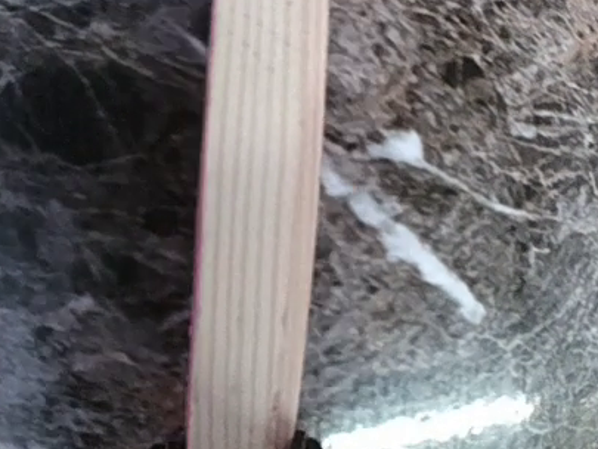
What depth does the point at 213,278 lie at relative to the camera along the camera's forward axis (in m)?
0.08

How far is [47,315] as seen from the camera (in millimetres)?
87

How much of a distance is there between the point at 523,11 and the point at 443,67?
0.090 ft

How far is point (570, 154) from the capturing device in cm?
10.8

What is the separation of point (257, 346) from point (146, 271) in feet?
0.08

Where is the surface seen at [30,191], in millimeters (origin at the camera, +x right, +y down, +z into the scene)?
(-49, -6, 84)

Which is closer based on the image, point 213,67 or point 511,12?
point 213,67

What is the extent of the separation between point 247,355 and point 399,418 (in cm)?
4.4

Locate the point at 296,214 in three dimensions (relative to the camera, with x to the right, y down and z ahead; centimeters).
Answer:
(0.0, -0.2, 8.1)

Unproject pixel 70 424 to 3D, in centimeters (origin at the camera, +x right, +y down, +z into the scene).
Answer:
(-4.5, 4.2, 9.1)

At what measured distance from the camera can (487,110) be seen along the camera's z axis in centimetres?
10.2

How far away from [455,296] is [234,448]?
5.5 centimetres

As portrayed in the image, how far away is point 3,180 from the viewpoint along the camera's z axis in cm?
8.3

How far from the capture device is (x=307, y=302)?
0.283 feet

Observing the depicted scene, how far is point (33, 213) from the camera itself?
8.5cm

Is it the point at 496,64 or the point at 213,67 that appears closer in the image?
the point at 213,67

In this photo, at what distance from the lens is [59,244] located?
0.09 m

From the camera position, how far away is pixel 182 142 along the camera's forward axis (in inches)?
3.52

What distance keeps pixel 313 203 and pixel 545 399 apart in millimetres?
84

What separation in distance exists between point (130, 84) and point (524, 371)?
10.8 centimetres
